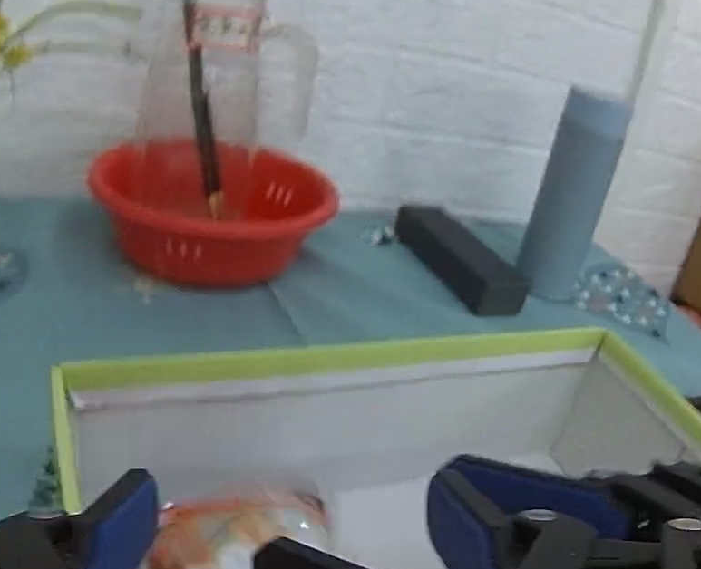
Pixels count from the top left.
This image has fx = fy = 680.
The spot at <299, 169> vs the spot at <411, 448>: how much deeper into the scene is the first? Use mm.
220mm
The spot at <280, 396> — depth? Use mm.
280mm
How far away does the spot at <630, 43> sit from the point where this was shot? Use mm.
677mm
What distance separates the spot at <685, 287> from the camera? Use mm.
884mm
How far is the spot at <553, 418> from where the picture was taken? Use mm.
372mm
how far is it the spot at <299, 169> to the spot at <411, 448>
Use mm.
292mm
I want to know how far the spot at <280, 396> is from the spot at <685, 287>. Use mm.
791mm
